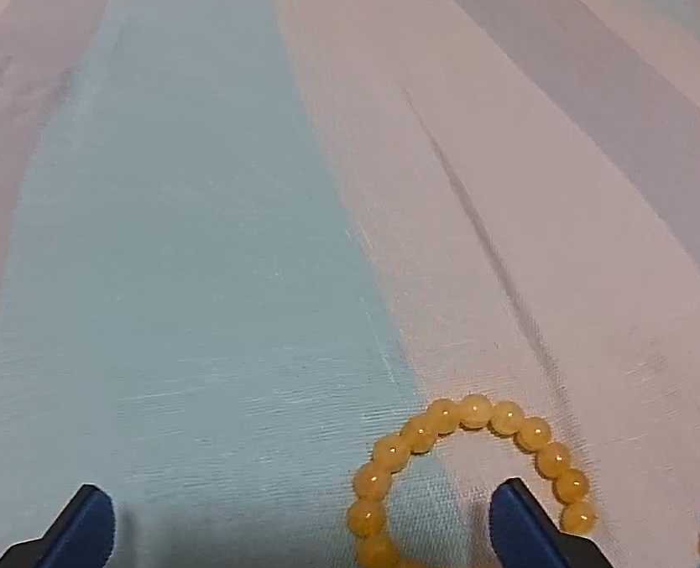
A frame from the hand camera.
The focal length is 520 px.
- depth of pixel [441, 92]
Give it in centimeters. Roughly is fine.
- Looking through the camera, pixel [441, 92] is about 27 cm away.
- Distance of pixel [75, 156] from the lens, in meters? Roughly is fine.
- From the lens, pixel [75, 156] is about 0.23 m away.
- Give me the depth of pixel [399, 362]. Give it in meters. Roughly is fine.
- The depth of pixel [399, 362] is 0.16 m.
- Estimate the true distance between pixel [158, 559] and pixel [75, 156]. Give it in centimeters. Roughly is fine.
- The distance of pixel [158, 559] from pixel [75, 156] is about 20 cm.
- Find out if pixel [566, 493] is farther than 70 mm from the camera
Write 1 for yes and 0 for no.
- 1
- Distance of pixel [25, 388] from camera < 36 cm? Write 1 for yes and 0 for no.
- 1
